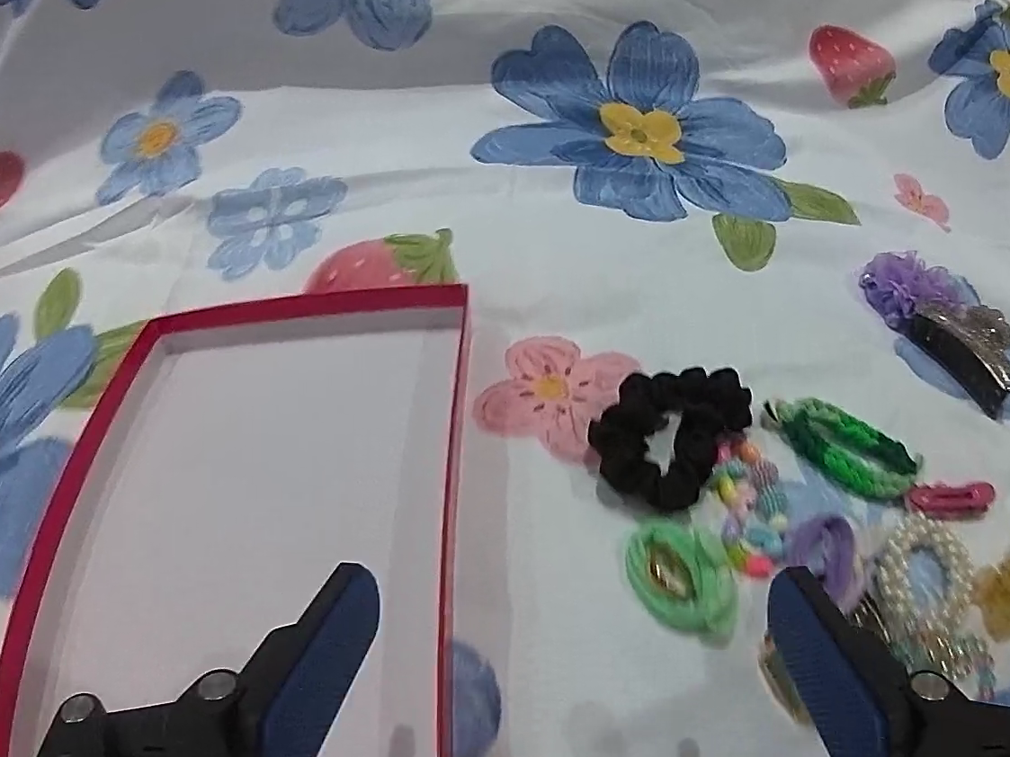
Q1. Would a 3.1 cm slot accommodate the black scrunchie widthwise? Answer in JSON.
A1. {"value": false}

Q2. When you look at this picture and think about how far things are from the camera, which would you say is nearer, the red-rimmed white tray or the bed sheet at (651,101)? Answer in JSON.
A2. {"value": "red-rimmed white tray"}

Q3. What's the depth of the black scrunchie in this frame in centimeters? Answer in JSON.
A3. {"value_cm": 24.6}

